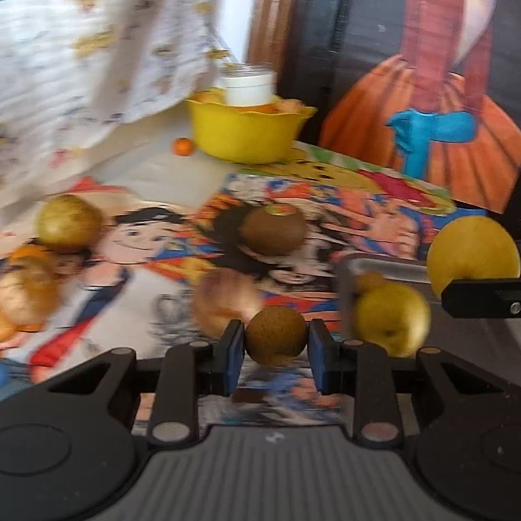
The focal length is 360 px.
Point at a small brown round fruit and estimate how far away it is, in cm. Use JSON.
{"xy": [275, 334], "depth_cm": 14.2}
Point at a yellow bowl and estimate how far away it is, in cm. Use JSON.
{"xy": [246, 130], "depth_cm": 51.1}
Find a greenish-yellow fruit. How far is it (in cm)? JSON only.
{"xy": [68, 220], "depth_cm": 26.3}
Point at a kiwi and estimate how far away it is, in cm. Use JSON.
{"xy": [273, 229], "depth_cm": 32.9}
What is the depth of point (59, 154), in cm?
29.9
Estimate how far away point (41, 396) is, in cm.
6.2
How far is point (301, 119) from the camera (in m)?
0.54
